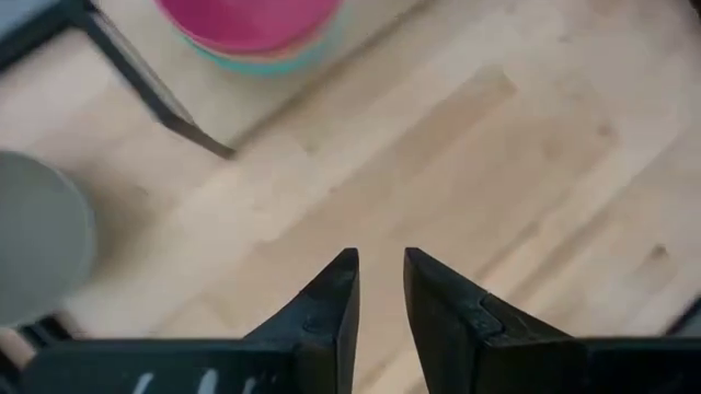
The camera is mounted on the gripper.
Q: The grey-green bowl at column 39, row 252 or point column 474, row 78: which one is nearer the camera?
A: the grey-green bowl at column 39, row 252
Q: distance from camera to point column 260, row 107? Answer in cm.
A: 34.4cm
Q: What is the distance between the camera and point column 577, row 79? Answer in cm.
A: 45.0cm
